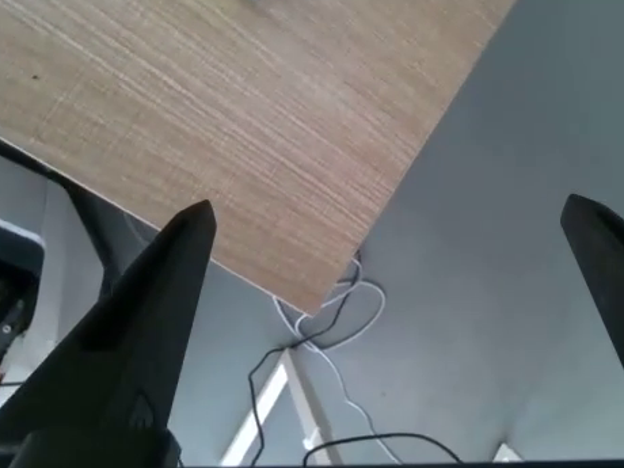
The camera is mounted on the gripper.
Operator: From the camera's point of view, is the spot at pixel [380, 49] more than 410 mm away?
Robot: no
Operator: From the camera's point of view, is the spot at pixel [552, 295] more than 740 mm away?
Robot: yes
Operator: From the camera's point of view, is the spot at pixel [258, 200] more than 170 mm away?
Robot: yes
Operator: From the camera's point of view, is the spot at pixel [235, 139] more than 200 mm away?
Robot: yes
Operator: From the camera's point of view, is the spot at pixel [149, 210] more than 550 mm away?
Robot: no
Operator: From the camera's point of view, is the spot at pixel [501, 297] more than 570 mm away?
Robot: yes
